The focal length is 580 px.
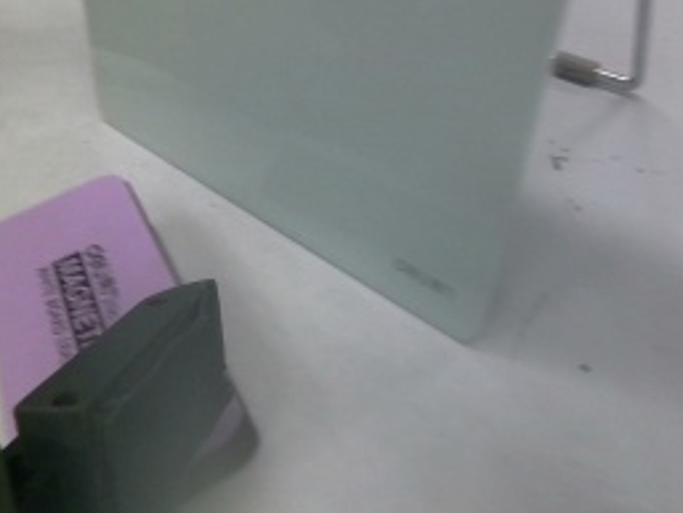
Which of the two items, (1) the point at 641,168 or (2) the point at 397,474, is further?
(1) the point at 641,168

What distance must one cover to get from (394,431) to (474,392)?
0.082 feet

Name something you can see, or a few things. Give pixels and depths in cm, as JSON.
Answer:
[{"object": "board", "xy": [328, 112], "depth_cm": 17.5}, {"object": "eraser", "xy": [67, 283], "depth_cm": 17.6}]

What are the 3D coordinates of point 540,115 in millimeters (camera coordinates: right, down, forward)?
(83, -58, 232)

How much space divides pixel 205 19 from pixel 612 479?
18.8 cm

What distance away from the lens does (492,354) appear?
0.165 metres

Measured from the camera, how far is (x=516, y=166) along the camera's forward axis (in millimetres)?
136

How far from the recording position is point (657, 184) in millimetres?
195

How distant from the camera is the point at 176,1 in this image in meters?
0.210

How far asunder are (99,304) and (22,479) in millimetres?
108

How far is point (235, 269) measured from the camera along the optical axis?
0.208m

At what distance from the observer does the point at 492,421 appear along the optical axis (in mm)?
152

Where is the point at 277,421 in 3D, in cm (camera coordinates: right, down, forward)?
(-1.7, 4.7, 16.6)

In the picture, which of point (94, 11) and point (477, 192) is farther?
point (94, 11)

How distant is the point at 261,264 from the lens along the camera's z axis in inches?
8.13

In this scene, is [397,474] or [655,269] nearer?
[397,474]

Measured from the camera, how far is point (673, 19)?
0.260 m
